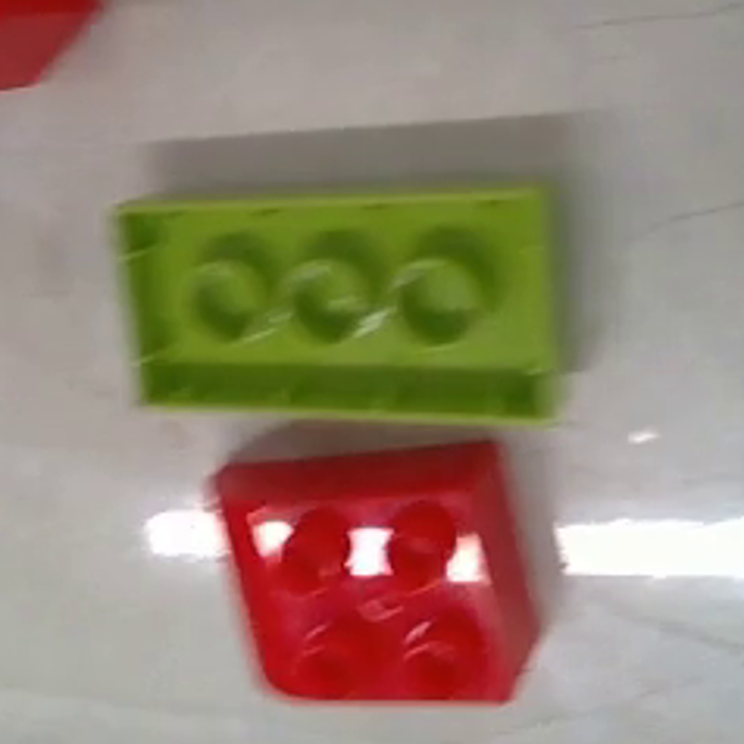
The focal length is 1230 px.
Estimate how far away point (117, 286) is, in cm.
20.1
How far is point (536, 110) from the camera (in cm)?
16.6
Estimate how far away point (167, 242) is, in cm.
18.4
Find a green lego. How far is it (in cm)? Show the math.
Pixel: (342, 304)
Edge pixels: (335, 194), (343, 413)
Apparent size = sqrt((343 - 335)**2 + (413 - 194)**2) = 219 px
Real size ~ 3.1 cm
Distance from the camera = focal length * real size / apparent size = 1230 * 3.1 / 219 = 17.4 cm
